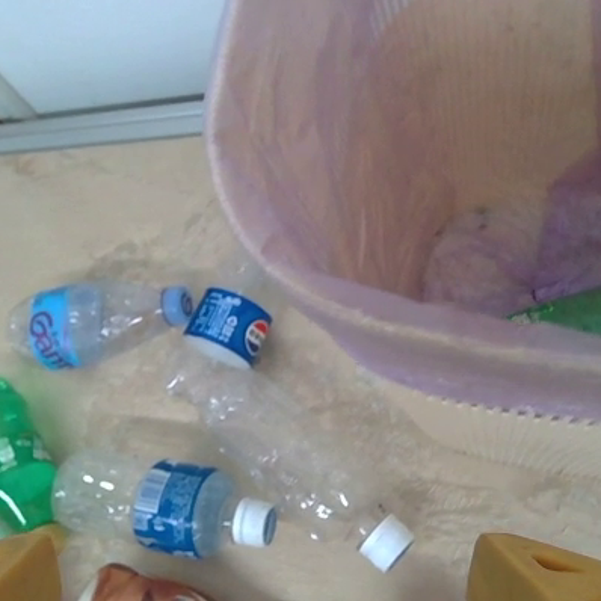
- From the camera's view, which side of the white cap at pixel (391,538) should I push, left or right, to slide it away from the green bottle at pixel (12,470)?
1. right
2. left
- 2.
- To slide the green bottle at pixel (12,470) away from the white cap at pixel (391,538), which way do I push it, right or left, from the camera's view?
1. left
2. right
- 1.
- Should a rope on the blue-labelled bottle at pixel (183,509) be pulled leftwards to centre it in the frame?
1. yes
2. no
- 2.
